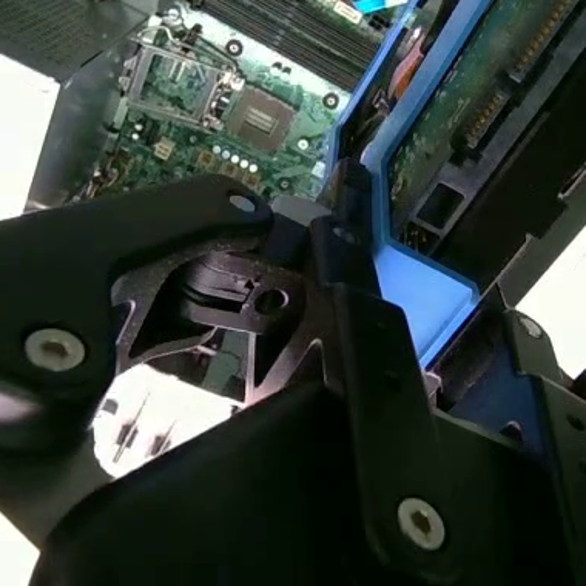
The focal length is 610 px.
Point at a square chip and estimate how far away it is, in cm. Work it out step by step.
Position in the image: (261, 119)
Endpoints: (235, 107), (287, 133)
Size in pixels = √((287 - 235)² + (133 - 107)²) = 58 px
Actual size ≈ 4.1 cm
Distance from the camera = focal length · actual size / size in pixels = 610 · 4.1 / 58 = 43.1 cm
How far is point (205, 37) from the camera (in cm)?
40.8
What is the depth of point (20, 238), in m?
0.078
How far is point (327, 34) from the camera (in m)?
0.405
